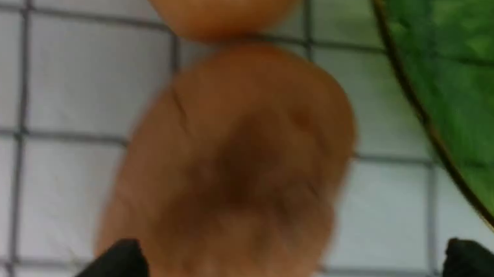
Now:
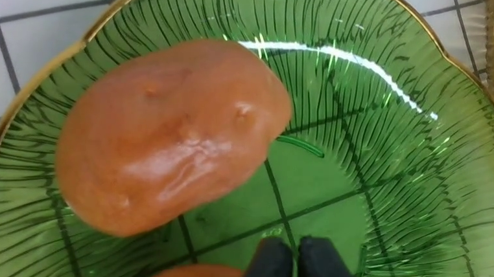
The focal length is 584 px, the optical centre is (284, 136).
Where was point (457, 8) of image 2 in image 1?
out of view
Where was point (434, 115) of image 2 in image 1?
out of view
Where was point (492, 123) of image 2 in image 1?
out of view
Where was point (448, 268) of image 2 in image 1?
out of view
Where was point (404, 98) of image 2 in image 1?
out of view
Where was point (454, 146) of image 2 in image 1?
out of view
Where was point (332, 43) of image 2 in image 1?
out of view
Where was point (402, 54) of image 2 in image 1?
out of view
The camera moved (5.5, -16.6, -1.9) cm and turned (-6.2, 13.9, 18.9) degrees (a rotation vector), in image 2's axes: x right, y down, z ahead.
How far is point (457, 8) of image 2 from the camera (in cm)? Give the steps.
In image 1: out of view, so can't triangulate
Depth by eye ~ 34.5 cm
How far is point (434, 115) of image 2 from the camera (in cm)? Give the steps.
In image 1: out of view, so can't triangulate
Depth by eye ~ 30.6 cm
